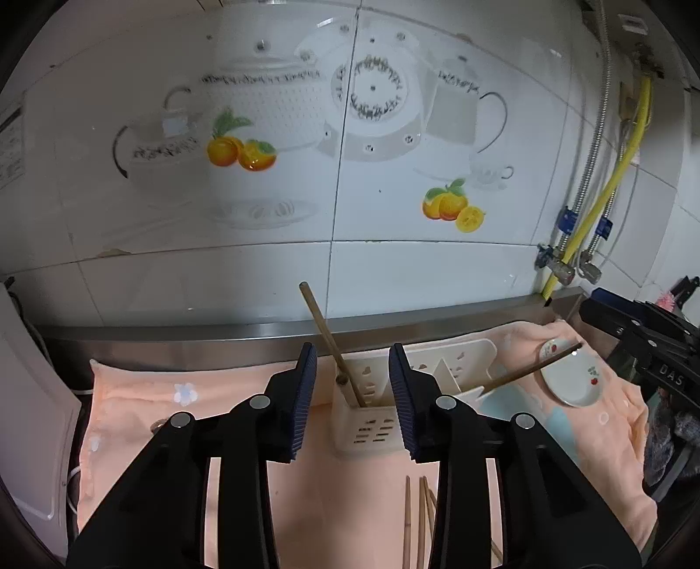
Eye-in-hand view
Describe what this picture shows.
Black gripper fingers reach over a counter covered with a peach cloth, where a white holder and some chopsticks sit in front of a tiled wall decorated with fruit and crockery.
Give the depth of the point at (370, 485) relative to the camera. Use inches. Leave out the unit.
10.3
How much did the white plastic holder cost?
Can't tell from the photo.
How far away does the peach towel at pixel (350, 504) sit from the point where this was shot? Use inches. Leave out the unit.
9.4
Which is at a greater distance from the camera, the point at (451, 219) or the point at (245, 441)?
point at (451, 219)
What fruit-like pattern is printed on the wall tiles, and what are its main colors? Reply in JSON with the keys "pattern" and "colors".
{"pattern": "citrus fruit with leaves", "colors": ["orange", "yellow", "green"]}
